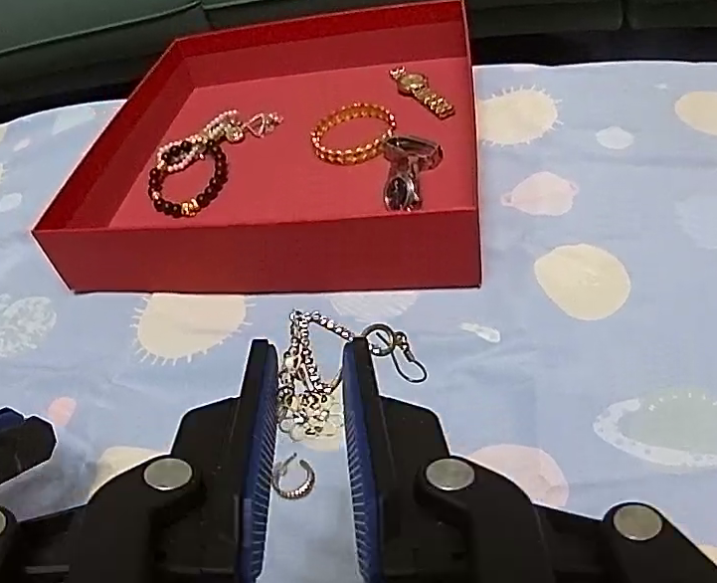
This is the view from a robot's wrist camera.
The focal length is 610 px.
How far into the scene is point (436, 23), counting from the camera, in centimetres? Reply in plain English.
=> The camera sees point (436, 23) at a depth of 42.4cm.
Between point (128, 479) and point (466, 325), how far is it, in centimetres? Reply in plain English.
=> The distance from point (466, 325) to point (128, 479) is 21.2cm.
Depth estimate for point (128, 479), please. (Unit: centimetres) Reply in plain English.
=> The camera sees point (128, 479) at a depth of 7.9cm.
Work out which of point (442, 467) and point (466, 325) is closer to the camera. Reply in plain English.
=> For point (442, 467) versus point (466, 325), closer to the camera is point (442, 467).
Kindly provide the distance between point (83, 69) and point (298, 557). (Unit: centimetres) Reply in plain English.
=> The vector from point (83, 69) to point (298, 557) has a length of 114.2cm.
